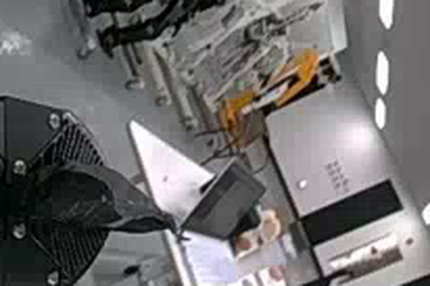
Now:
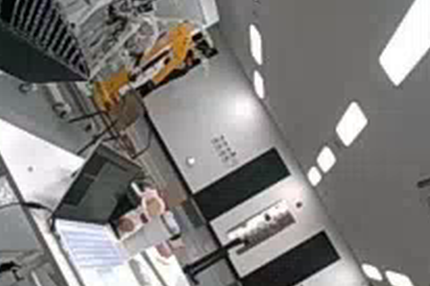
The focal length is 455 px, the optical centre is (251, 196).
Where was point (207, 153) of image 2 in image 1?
[320, 178]
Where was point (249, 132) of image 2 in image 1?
[364, 161]
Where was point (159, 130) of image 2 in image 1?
[275, 151]
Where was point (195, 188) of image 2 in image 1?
[303, 212]
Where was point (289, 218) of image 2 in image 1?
[396, 254]
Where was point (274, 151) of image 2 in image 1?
[388, 183]
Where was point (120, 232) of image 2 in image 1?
[237, 250]
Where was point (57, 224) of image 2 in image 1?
[184, 235]
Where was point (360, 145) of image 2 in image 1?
out of view
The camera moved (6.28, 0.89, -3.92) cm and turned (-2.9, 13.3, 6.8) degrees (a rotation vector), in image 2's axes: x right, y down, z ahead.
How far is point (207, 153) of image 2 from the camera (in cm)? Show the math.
Match in image 1: (320, 178)
Lens distortion: small
Corrected for the turn = (320, 178) rotated by (2.9, -13.3, -6.8) degrees = (210, 153)
Disparity in x = 210 − 207 = 3 px, too small to triangulate
Depth by eye ≈ 903.0 cm
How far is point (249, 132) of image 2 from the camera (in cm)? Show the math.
Match in image 1: (364, 161)
Lens distortion: small
Corrected for the turn = (364, 161) rotated by (2.9, -13.3, -6.8) degrees = (251, 132)
Disparity in x = 251 − 249 = 2 px, too small to triangulate
Depth by eye ≈ 910.7 cm
